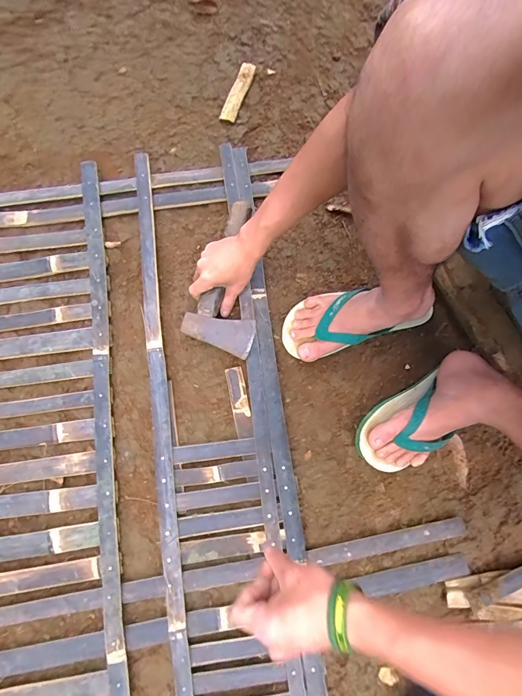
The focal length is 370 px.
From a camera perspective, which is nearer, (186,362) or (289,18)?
(186,362)

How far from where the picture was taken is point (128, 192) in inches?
27.44

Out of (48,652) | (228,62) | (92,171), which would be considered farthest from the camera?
(228,62)

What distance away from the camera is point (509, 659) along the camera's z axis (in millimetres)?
262

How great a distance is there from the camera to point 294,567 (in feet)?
1.247

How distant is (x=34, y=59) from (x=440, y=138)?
3.044ft

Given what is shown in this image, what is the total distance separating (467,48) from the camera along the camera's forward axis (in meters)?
0.178

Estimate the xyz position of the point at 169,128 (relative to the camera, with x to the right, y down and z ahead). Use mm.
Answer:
(-182, -439, 732)

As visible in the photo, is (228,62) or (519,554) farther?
(228,62)

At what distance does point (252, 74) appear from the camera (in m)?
0.744

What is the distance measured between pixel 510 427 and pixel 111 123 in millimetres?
873

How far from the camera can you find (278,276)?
676mm

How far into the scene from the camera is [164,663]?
0.548 m

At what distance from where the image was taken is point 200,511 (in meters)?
0.580

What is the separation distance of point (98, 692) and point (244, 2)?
4.163ft

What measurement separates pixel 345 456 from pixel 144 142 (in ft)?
2.305

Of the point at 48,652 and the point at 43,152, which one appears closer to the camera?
the point at 48,652

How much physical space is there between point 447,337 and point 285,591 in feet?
1.653

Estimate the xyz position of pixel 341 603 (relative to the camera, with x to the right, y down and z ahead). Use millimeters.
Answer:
(74, 234, 336)

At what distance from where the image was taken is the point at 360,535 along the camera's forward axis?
582mm

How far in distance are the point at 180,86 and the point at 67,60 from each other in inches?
9.78

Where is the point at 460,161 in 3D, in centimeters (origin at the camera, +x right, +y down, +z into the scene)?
(11.8, -11.1, 21.8)

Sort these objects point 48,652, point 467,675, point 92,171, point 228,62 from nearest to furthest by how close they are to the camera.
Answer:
1. point 467,675
2. point 48,652
3. point 92,171
4. point 228,62
